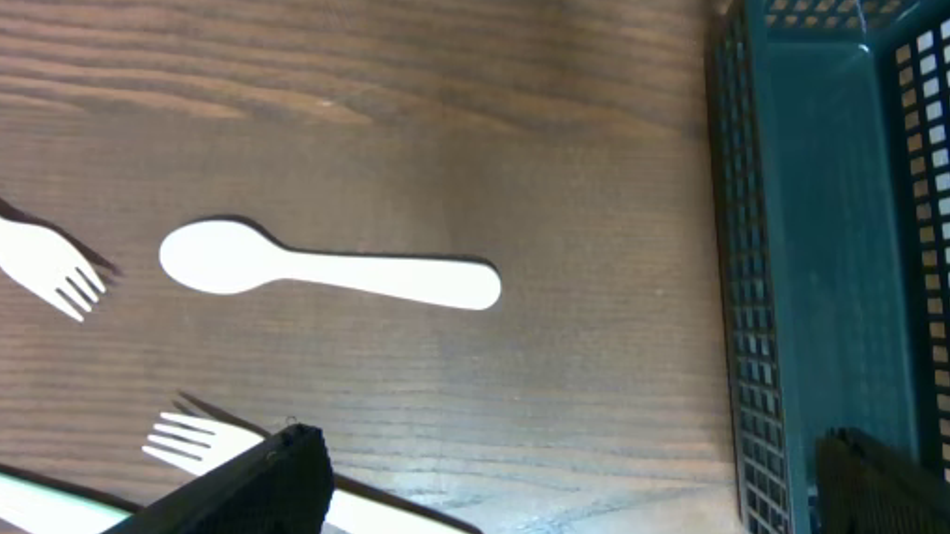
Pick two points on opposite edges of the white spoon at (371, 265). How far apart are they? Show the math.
Actual size: about 15.9 cm
Endpoints: (160, 253), (498, 273)
Size in pixels = sqrt((498 - 160)^2 + (273 - 253)^2) = 339 px
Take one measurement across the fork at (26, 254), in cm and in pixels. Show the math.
Actual size: about 2.6 cm
Endpoints: (12, 276), (44, 228)
Size in pixels = sqrt((44 - 12)^2 + (276 - 228)^2) = 58 px
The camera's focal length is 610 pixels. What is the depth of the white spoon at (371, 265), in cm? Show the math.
Distance = focal length * actual size / size in pixels = 610 * 15.9 / 339 = 28.6 cm
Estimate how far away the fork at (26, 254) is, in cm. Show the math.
Distance = focal length * actual size / size in pixels = 610 * 2.6 / 58 = 27.3 cm
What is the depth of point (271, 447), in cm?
8.5
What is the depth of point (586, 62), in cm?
32.5
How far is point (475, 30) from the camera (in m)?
0.319
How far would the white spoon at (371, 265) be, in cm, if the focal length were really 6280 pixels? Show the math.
Distance = focal length * actual size / size in pixels = 6280 * 15.9 / 339 = 294.5 cm
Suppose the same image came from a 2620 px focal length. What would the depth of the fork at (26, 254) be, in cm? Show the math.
Distance = focal length * actual size / size in pixels = 2620 * 2.6 / 58 = 117.4 cm
